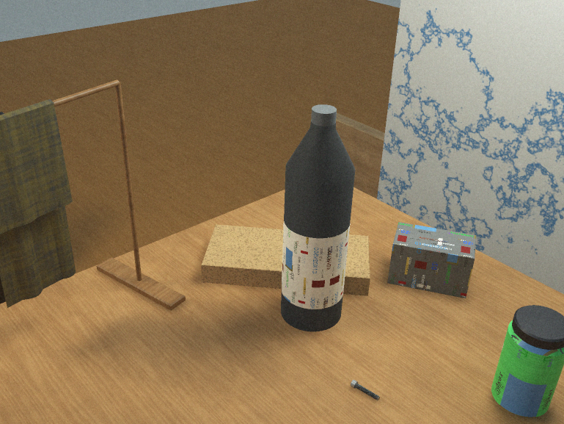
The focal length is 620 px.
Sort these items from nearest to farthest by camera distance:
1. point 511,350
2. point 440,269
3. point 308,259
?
point 511,350, point 308,259, point 440,269

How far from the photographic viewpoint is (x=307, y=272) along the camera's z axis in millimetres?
818

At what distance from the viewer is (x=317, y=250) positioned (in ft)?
2.62

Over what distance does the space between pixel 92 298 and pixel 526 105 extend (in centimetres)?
80.6

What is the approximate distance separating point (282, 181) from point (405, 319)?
2058 millimetres

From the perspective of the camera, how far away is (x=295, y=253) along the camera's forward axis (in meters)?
0.81

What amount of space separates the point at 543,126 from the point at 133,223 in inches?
28.64

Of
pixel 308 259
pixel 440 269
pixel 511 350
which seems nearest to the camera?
pixel 511 350

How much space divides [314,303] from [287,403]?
0.14 metres

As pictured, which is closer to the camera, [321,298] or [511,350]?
[511,350]

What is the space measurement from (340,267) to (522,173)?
51.8 centimetres

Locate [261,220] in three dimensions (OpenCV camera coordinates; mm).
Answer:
(-37, 16, 1118)

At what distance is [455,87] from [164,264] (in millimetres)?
654

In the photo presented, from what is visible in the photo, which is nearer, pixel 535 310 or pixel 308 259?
pixel 535 310

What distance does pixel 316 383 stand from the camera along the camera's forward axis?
786 millimetres

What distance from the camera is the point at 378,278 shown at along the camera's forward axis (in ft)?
3.21

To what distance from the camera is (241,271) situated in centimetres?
94.0

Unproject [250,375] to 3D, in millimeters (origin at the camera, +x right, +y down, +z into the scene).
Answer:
(-40, 208, 795)

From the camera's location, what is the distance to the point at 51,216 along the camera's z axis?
30.55 inches

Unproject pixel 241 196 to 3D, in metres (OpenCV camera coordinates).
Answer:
(-0.180, -0.069, 2.789)

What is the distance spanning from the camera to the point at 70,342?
0.84 meters

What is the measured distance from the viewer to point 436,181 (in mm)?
1324
